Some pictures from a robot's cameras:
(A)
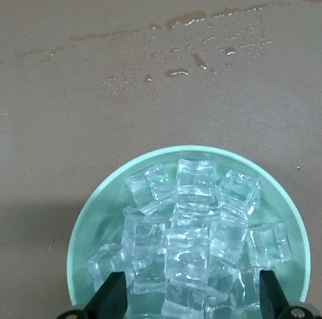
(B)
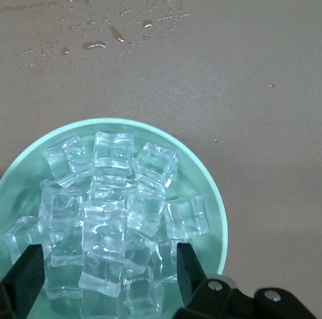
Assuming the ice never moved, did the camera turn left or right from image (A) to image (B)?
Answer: right
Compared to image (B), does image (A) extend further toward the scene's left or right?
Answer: left
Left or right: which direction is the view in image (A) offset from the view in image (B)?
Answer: left
